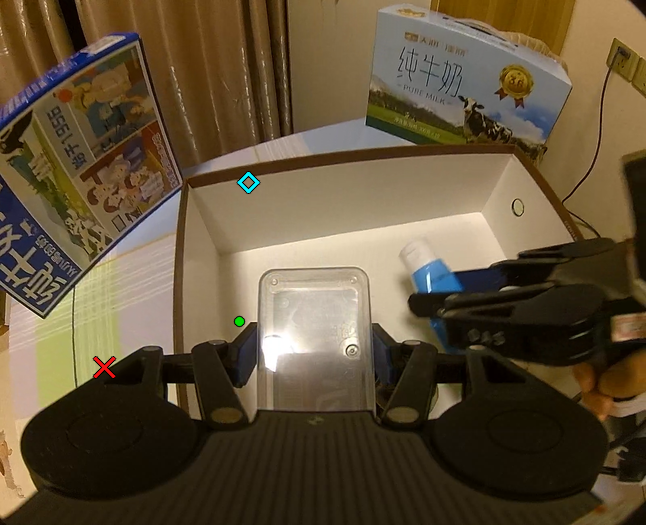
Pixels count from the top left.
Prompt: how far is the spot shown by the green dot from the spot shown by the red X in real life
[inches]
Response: 6.5 inches

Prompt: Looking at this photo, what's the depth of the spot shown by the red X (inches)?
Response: 9.7 inches

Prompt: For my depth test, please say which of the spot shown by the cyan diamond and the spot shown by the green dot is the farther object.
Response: the spot shown by the green dot

